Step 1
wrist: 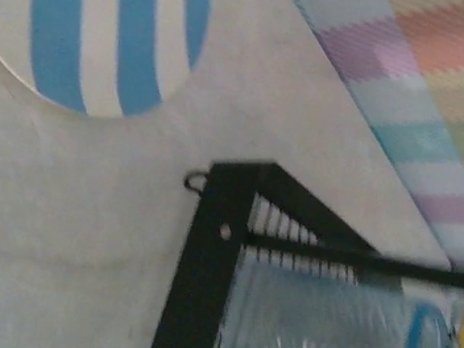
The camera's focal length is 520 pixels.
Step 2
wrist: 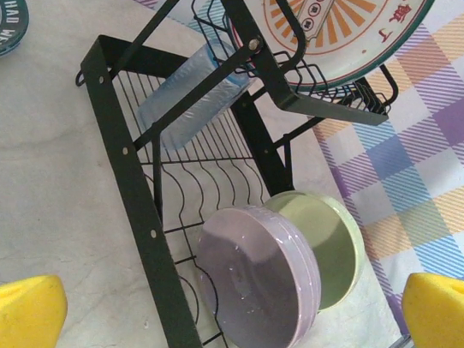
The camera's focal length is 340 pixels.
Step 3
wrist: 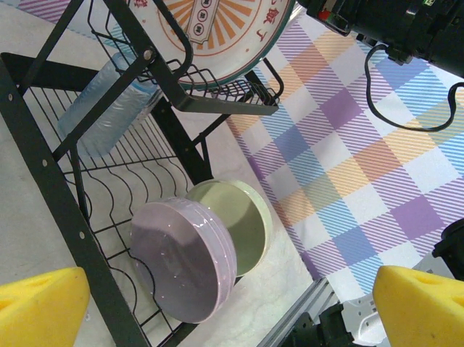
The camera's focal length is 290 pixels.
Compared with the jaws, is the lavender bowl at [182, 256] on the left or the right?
left
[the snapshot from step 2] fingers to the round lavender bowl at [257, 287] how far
0.311 m
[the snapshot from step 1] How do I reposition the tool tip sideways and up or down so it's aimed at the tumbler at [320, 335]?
right: 0.084 m, then down: 0.206 m
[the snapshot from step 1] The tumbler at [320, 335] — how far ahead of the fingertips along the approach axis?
0.181 m
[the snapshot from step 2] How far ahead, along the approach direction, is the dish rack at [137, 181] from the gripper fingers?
0.237 m
